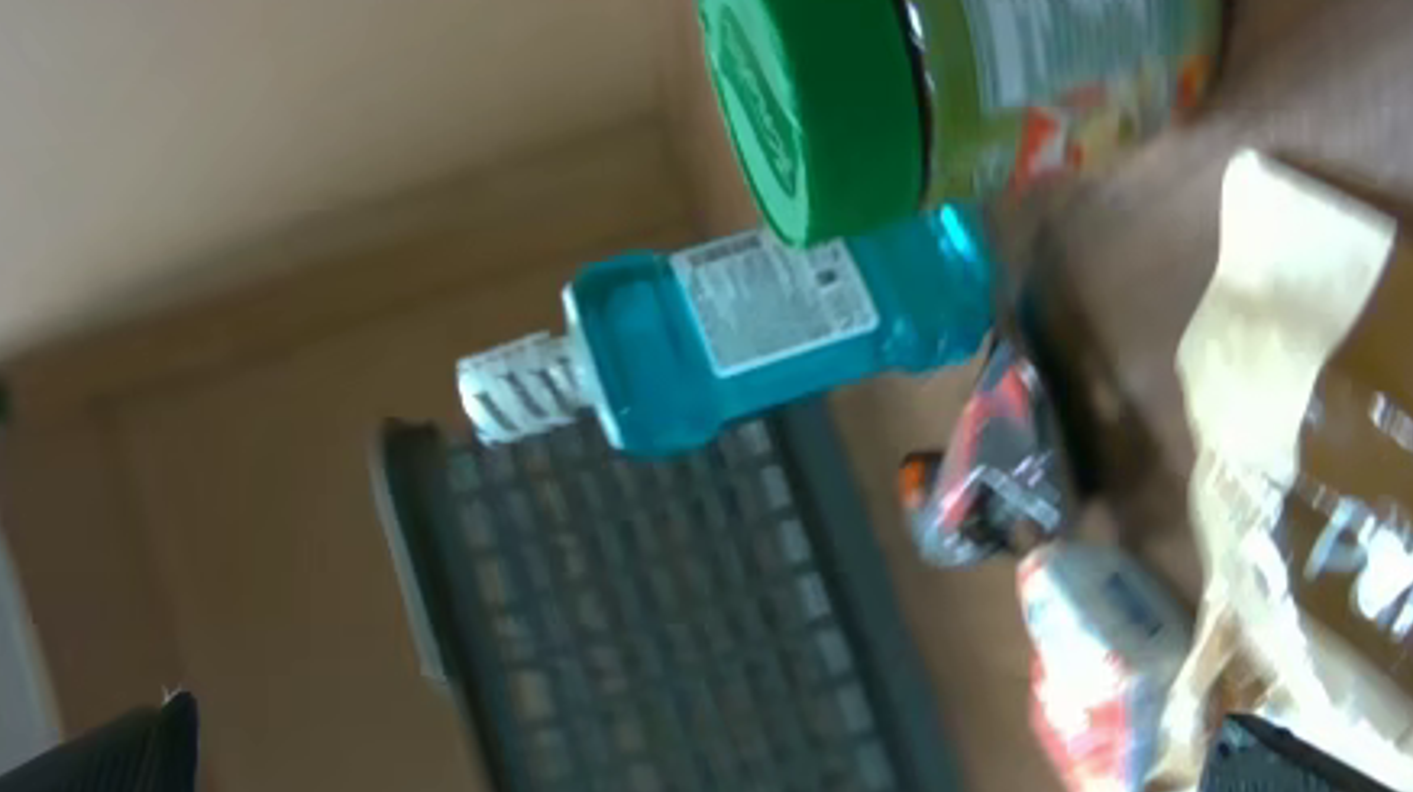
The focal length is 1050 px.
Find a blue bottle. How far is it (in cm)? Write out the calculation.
Pixel: (745, 324)
Edges: (459, 389), (990, 289)
Size in pixels = sqrt((990 - 459)^2 + (389 - 289)^2) = 540 px
Physical size: about 17.5 cm
Distance from the camera = focal length * physical size / size in pixels = 1050 * 17.5 / 540 = 34.0 cm
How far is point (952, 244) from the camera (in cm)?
34.7
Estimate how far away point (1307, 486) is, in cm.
18.9
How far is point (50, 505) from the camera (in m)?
1.047
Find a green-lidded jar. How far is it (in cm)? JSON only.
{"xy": [958, 4], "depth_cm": 17.5}
